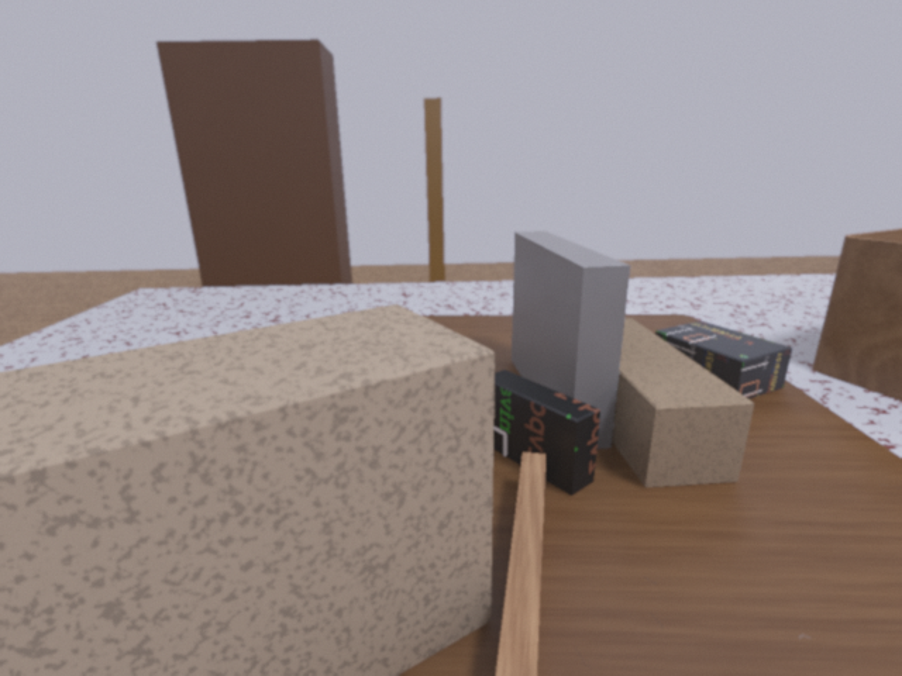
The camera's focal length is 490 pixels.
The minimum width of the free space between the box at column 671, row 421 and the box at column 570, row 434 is 2.1cm.
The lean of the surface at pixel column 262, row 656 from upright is 0°.
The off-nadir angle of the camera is 71°.
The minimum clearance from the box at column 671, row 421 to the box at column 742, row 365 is 2.3cm.
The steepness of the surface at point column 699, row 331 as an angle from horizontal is 0°.
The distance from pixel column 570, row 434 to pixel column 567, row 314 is 6.2cm.
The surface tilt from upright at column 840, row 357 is 0°.
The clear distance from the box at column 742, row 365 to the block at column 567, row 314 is 7.0cm.
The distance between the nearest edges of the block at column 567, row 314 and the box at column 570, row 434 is 1.3cm.
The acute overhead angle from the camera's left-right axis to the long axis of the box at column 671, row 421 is 86°.
